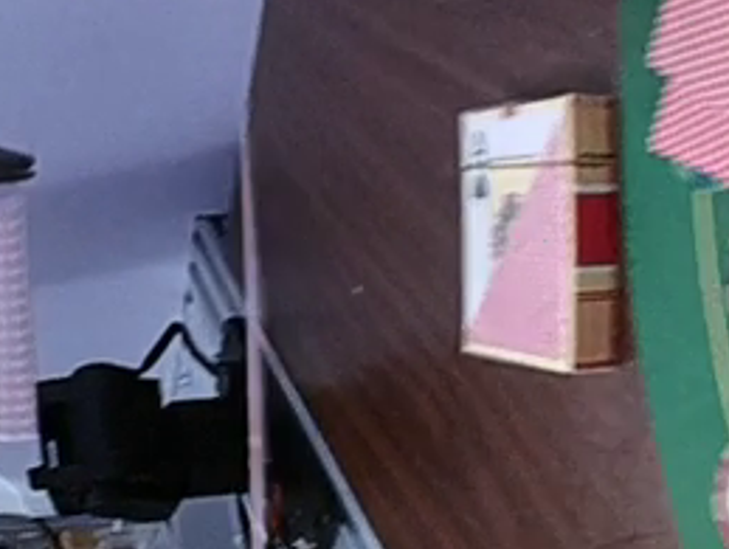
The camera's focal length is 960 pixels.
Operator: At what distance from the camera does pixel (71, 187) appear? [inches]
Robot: 27.4 in.
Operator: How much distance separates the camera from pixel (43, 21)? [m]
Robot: 0.618 m.
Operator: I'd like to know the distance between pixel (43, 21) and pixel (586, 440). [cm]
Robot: 47.6 cm.
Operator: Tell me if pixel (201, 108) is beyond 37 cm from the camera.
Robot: Yes.
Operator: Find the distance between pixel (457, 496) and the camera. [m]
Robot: 0.410 m.
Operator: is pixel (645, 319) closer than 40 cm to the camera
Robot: Yes.
